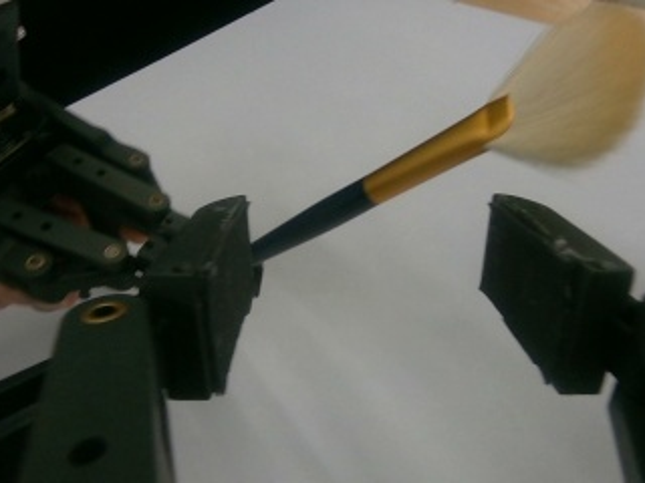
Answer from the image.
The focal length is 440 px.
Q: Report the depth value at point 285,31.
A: 47.2 centimeters
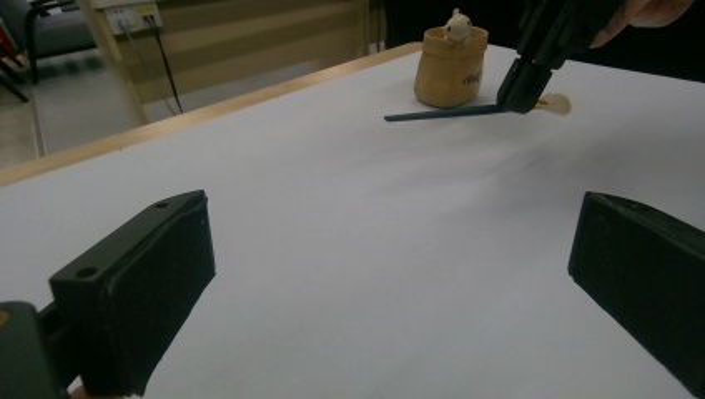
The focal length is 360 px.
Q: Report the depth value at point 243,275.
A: 24.4 centimeters
